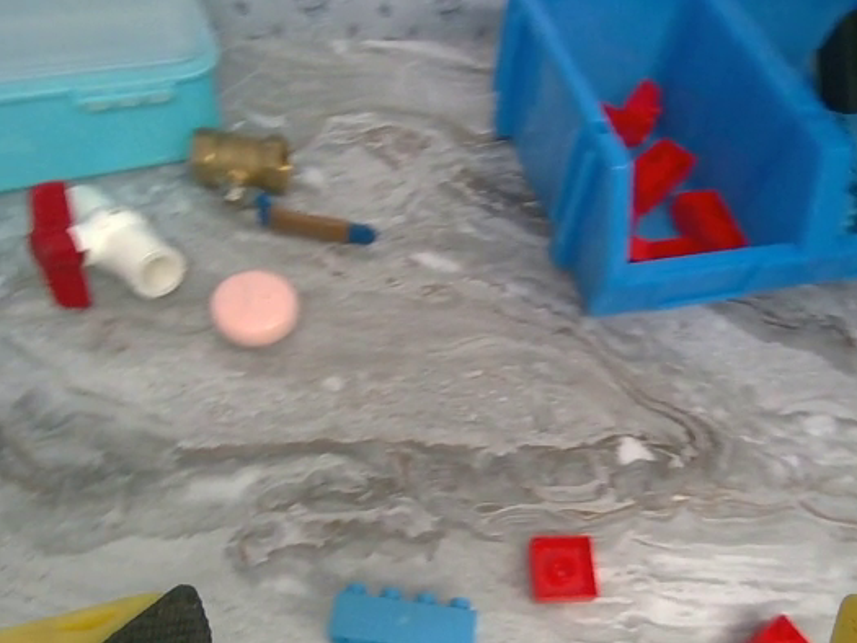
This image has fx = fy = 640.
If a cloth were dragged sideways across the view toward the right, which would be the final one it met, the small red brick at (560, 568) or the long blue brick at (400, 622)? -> the small red brick
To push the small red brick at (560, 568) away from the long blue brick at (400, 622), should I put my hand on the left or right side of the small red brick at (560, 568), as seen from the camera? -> left
